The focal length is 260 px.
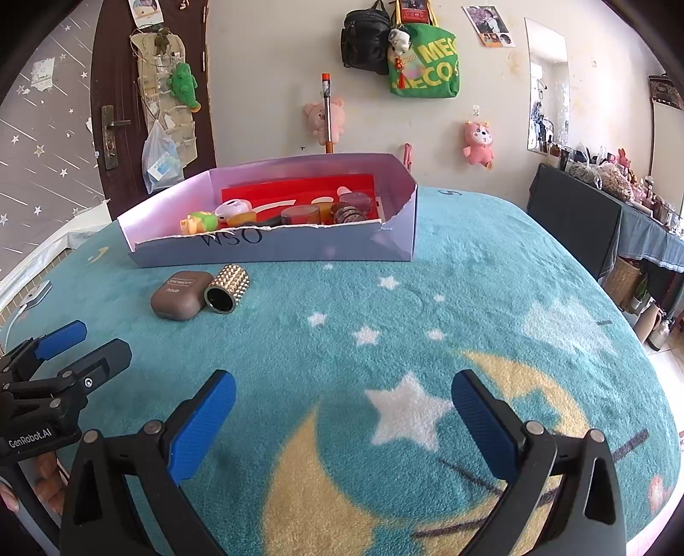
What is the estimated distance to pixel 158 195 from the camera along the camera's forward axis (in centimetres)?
26.9

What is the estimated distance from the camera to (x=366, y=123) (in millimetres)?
1067

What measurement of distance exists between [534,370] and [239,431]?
0.532ft

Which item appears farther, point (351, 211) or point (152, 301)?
point (351, 211)

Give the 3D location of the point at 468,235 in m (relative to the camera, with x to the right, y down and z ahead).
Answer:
(0.139, -0.067, 0.262)

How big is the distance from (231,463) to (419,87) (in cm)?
126.5

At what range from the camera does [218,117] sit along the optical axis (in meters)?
1.08

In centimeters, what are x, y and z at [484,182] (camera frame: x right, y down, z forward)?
(75.4, -60.8, 115.1)

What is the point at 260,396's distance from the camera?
0.400 ft

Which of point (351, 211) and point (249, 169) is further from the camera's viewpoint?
point (249, 169)

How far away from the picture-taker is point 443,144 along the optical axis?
1075mm

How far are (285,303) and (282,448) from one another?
105 mm

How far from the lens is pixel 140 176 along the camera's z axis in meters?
0.73

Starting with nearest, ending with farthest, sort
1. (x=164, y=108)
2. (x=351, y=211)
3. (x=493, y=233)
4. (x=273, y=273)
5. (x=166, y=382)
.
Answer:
(x=166, y=382)
(x=273, y=273)
(x=351, y=211)
(x=493, y=233)
(x=164, y=108)

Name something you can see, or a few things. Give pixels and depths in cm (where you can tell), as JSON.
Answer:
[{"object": "brown eye-shadow case", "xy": [181, 294], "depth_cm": 16.8}, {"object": "door", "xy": [124, 94]}, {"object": "gold studded cylinder", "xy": [227, 288], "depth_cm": 16.4}, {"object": "shallow purple box", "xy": [274, 250], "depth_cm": 21.7}]

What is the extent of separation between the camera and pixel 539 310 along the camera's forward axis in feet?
0.52

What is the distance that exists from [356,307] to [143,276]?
0.24m

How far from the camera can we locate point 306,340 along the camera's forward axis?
0.15m
